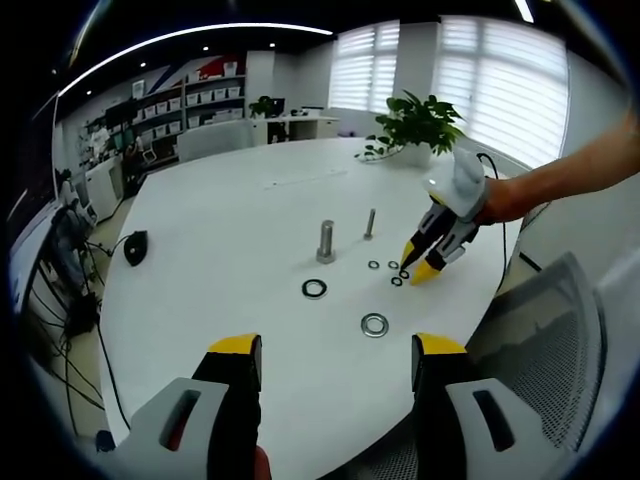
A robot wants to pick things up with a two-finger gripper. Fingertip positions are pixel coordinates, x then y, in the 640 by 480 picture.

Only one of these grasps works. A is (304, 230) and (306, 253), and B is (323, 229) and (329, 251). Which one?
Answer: B

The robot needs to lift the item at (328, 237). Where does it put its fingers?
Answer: [[312, 246], [341, 234]]

